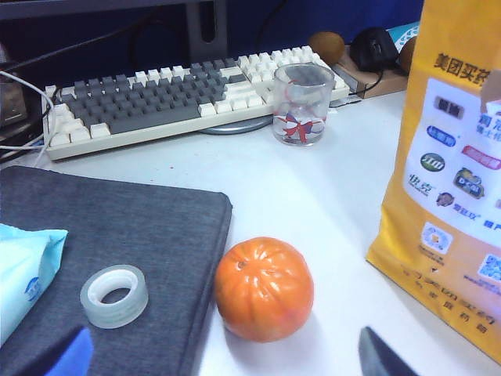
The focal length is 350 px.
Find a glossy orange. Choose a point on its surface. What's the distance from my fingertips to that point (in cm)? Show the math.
Where the fingertips would meet: pixel (222, 331), depth ≈ 9.5 cm
Glossy orange: pixel (263, 283), depth ≈ 24.7 cm
Forward = object depth - fingertip depth = 24.7 - 9.5 = 15.2 cm
Right of the fingertips ≈ 1.4 cm
Down from the fingertips ≈ 2.8 cm
Straight-line distance = sqrt(forward^2 + right^2 + down^2) = sqrt(15.2^2 + 1.4^2 + 2.8^2) = 15.5 cm
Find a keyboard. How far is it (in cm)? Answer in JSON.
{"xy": [106, 113], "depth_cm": 47.7}
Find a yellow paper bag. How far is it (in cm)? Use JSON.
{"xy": [437, 243], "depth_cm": 24.9}
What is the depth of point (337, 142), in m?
0.510
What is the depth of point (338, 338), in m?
0.286
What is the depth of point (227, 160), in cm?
47.0
